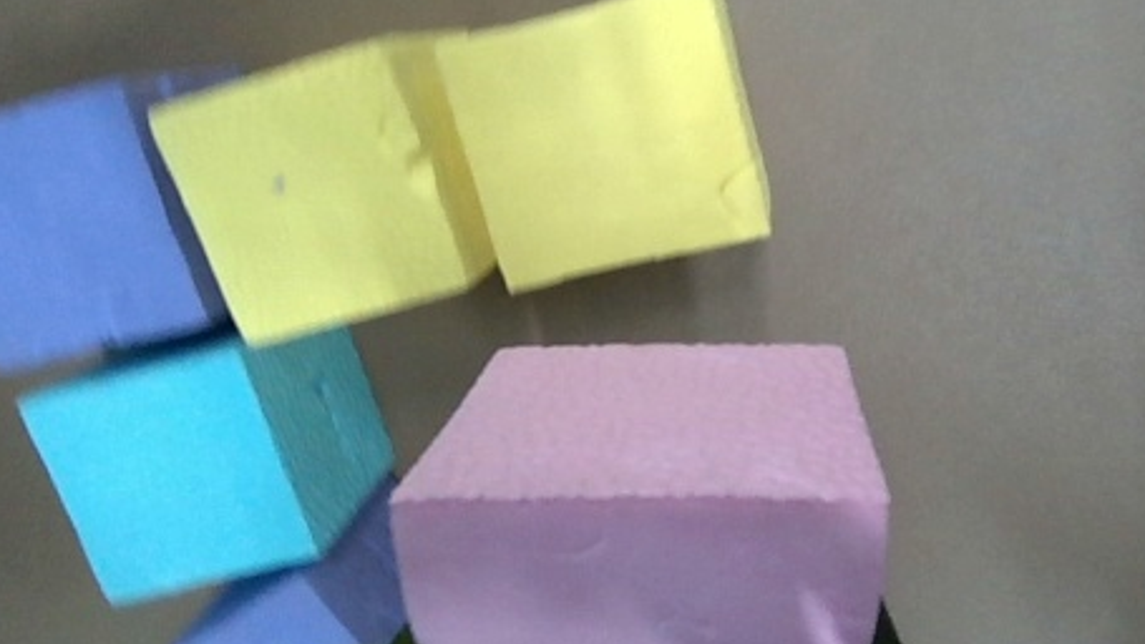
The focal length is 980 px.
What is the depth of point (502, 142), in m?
0.22
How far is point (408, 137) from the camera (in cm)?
21.6
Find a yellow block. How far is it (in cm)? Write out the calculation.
Pixel: (320, 174)
Endpoints: (197, 226), (461, 153)
Span in pixels = sqrt((461 - 197)^2 + (226 - 153)^2) = 274 px
Real span: about 6.3 cm
Depth = focal length * real span / span in pixels = 980 * 6.3 / 274 = 22.5 cm
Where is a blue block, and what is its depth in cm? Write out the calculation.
Pixel: (46, 194)
Endpoints: (64, 91), (121, 347)
Span in pixels = sqrt((121 - 64)^2 + (347 - 91)^2) = 262 px
Real span: about 6.2 cm
Depth = focal length * real span / span in pixels = 980 * 6.2 / 262 = 23.2 cm
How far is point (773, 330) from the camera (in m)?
0.29
